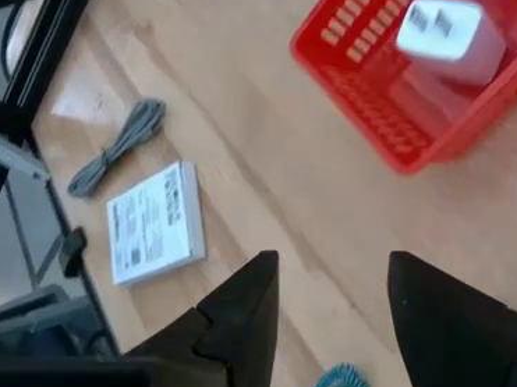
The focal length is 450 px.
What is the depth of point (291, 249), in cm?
31.9
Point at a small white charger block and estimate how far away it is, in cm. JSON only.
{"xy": [449, 35], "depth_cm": 21.3}
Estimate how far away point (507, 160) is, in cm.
23.7
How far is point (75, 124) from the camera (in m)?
0.54
